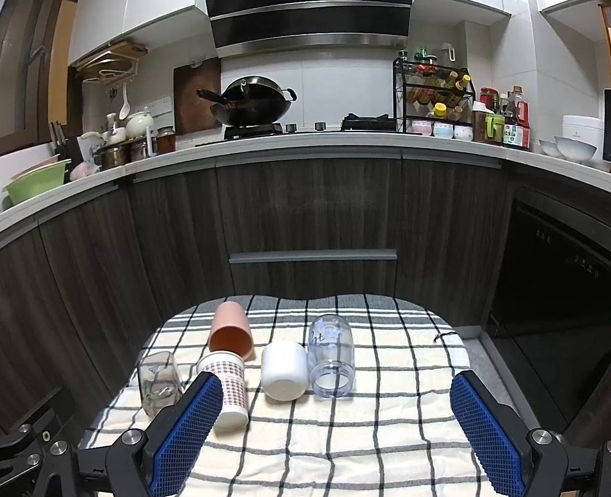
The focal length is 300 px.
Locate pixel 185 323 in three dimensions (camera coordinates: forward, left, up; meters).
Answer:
(0.570, 0.253, -0.147)

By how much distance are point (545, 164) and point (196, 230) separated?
1.114m

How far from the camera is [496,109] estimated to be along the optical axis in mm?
982

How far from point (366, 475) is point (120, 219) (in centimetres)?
106.9

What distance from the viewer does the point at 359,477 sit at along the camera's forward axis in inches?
9.93

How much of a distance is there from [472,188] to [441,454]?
2.794 ft

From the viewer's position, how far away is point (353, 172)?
89.5 centimetres

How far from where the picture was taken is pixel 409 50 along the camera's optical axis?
3.698ft

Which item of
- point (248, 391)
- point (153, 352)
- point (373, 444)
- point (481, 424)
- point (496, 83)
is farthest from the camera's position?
point (496, 83)

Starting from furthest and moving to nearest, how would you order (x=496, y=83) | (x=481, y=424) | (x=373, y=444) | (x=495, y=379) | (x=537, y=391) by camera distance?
(x=496, y=83), (x=495, y=379), (x=537, y=391), (x=373, y=444), (x=481, y=424)

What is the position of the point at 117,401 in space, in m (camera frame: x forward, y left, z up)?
(0.365, 0.314, -0.228)

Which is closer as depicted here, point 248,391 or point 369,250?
point 248,391

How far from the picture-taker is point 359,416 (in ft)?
1.111

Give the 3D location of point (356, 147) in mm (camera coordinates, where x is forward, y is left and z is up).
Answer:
(865, -147, 311)

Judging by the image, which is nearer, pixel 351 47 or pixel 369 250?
pixel 369 250

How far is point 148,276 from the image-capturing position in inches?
43.08

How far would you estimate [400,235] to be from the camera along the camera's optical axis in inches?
37.66

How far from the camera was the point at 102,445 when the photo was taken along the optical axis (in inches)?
11.04

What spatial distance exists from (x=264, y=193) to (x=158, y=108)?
38.67 inches

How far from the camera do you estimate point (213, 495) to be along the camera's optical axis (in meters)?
0.235

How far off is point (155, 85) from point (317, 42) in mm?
861

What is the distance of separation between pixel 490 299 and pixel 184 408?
118.8cm

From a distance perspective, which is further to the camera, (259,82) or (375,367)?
(259,82)
